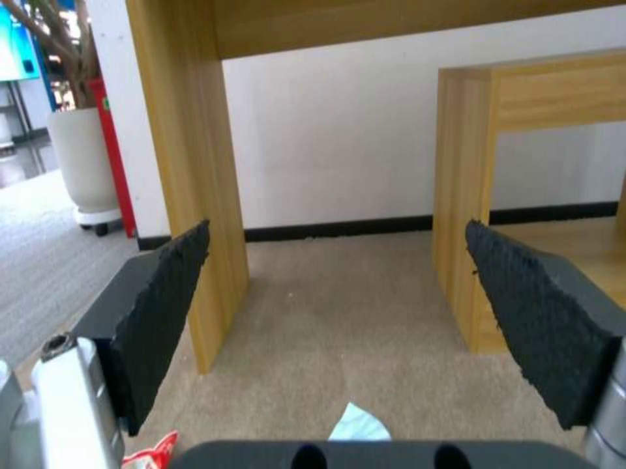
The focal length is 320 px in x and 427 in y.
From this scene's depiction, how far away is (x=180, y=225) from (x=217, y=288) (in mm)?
218

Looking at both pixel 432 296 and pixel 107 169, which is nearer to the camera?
pixel 432 296

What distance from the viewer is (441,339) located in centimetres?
78.1

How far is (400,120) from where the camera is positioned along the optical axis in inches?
46.94

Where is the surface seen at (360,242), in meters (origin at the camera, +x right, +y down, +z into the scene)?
(0.184, 0.026, 1.253)

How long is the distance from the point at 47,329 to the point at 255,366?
2.434 ft

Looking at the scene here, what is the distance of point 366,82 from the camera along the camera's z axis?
1.172 m

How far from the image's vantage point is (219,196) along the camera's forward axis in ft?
2.899

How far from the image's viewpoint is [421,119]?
118.5 cm

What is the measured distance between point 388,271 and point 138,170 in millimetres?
1067

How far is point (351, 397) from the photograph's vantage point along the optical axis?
0.672m

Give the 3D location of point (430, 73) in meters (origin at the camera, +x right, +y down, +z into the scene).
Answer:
(0.423, -0.439, 1.145)

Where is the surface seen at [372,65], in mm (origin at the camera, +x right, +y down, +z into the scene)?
(216, -466, 1157)

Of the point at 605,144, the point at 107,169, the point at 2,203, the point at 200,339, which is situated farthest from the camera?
the point at 2,203

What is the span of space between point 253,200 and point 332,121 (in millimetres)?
405

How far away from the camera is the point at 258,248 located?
51.34 inches

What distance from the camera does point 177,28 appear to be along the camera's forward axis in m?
0.686

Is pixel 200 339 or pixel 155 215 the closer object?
pixel 200 339

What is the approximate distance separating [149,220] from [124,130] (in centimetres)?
29.5

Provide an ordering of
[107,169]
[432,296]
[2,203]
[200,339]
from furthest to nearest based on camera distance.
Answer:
[2,203] > [107,169] > [432,296] > [200,339]

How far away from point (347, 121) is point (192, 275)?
1.164 meters

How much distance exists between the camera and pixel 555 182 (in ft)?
3.886

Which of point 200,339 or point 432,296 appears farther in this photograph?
point 432,296
